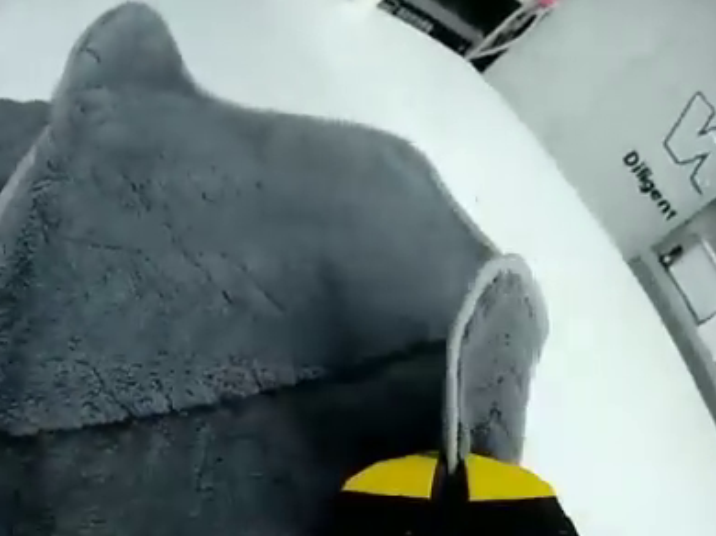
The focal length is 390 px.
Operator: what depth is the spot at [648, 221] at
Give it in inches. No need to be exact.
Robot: Estimated at 76 inches.
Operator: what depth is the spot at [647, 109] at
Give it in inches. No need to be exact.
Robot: Estimated at 72 inches.
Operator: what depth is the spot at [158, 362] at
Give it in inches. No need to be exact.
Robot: Estimated at 5 inches.
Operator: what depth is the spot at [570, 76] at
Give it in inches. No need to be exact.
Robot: Estimated at 84 inches.
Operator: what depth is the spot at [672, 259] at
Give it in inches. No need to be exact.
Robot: Estimated at 63 inches.
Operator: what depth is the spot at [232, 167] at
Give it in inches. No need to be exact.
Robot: Estimated at 8 inches.
